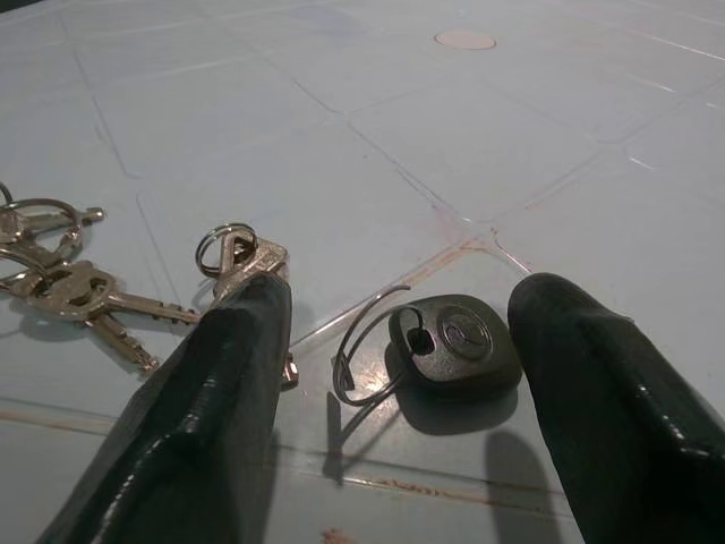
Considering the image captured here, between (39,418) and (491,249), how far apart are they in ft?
0.450

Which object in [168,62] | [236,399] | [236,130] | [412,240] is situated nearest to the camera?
[236,399]

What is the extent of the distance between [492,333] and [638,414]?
0.184 ft

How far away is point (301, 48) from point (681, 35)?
0.999ft

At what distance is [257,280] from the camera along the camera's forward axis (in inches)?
4.12

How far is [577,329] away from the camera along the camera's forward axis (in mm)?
76

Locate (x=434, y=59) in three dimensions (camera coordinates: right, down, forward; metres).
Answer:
(0.049, -0.140, 0.306)

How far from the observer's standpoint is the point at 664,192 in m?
0.189

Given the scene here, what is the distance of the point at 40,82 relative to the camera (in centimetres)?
26.0

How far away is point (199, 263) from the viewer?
0.141 meters

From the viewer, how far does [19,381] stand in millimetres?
112

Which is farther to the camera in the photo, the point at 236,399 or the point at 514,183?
the point at 514,183

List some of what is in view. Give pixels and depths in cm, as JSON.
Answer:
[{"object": "silver keys", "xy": [69, 289], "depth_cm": 12.8}, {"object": "black key fob", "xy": [453, 346], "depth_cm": 11.4}]

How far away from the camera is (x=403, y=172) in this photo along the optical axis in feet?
0.637

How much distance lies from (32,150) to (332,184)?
0.439ft

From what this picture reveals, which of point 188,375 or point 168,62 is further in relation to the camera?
point 168,62

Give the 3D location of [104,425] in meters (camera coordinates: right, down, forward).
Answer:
(-0.059, 0.037, 0.105)

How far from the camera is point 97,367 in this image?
0.116 metres
